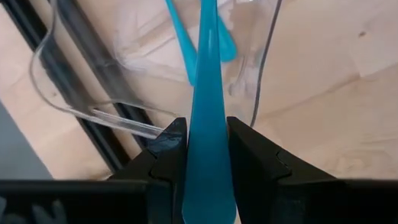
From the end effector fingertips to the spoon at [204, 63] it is 3.2 centimetres.
